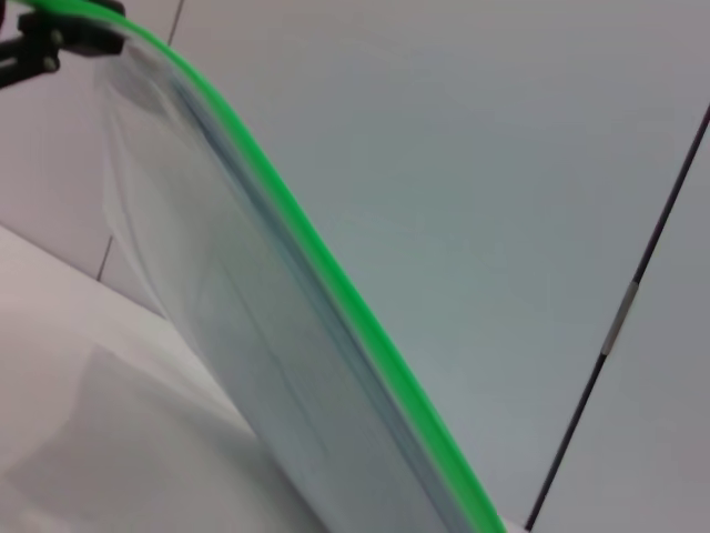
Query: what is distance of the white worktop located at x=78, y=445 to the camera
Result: about 0.359 m
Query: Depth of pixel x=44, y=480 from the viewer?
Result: about 0.324 m
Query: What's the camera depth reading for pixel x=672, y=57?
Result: about 0.383 m
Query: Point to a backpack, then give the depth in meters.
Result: not visible
